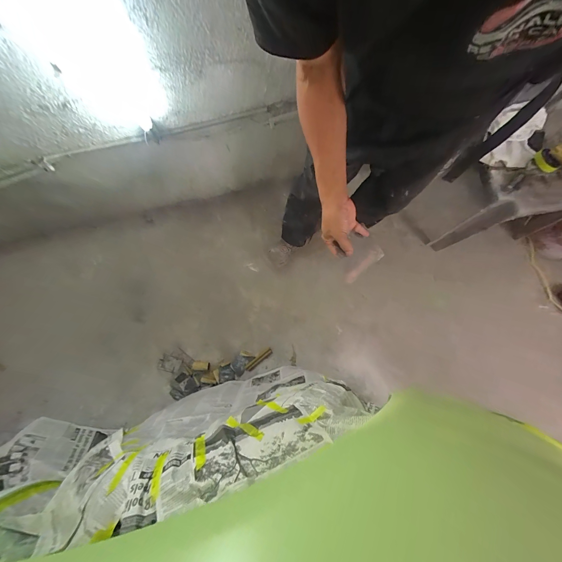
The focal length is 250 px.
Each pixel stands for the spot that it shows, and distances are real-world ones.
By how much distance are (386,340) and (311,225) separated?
647 mm

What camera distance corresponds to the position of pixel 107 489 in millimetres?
460

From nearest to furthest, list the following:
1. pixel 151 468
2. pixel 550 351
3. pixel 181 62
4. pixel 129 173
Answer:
1. pixel 151 468
2. pixel 181 62
3. pixel 129 173
4. pixel 550 351

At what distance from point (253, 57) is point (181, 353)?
1131mm

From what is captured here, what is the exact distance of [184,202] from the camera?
4.037 feet

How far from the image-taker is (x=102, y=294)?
1.051 meters

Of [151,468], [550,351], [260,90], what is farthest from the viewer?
[550,351]

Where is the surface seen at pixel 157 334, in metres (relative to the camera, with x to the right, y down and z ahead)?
(-0.592, 0.259, 1.197)

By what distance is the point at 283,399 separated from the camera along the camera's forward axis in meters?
0.622

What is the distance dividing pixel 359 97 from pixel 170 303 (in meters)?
1.114

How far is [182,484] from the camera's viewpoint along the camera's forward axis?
1.389 feet

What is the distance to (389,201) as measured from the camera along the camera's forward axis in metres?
0.766

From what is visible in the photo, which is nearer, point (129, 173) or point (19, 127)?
point (19, 127)

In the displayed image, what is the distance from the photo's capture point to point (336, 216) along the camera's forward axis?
1.675ft

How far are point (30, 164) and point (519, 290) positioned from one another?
2.022 m

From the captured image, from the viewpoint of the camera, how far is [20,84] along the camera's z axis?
21.39 inches

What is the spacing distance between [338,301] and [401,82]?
0.901 meters

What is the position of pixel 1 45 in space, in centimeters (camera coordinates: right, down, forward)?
(-54.0, -45.4, 48.1)

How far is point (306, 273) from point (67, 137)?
0.994 metres

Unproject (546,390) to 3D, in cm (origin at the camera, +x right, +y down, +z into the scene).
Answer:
(119.8, 49.2, 112.4)

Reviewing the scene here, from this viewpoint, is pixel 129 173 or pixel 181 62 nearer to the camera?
pixel 181 62

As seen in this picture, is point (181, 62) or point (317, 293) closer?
point (181, 62)

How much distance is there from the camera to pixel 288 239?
108.9 centimetres
